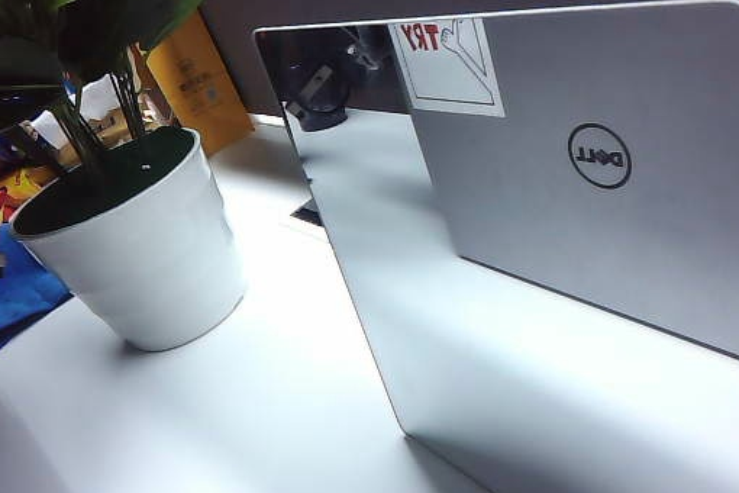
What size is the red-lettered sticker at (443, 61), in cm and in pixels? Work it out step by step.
True size ≈ 2.7 cm
Edge pixels: (433, 19), (457, 113)
Apparent size = √((457 − 433)² + (113 − 19)²) = 97 px
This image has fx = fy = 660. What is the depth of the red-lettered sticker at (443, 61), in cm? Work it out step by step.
Distance = focal length × true size ÷ apparent size = 660 × 2.7 ÷ 97 = 18.4 cm
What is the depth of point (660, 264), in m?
0.166
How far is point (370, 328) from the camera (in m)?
0.333
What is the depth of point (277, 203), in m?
0.712
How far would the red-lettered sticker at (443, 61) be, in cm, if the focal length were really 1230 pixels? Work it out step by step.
Distance = focal length × true size ÷ apparent size = 1230 × 2.7 ÷ 97 = 34.2 cm
